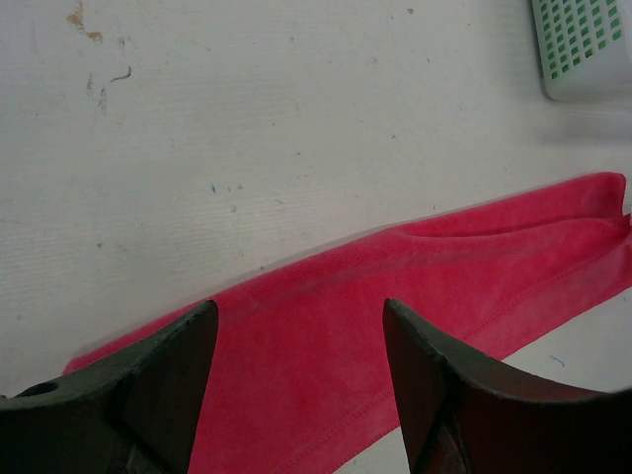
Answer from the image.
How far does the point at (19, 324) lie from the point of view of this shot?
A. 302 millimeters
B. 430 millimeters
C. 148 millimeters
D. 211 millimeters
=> D
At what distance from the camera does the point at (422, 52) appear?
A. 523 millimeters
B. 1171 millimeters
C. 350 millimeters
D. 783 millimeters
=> C
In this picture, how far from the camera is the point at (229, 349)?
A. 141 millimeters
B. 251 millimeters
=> B
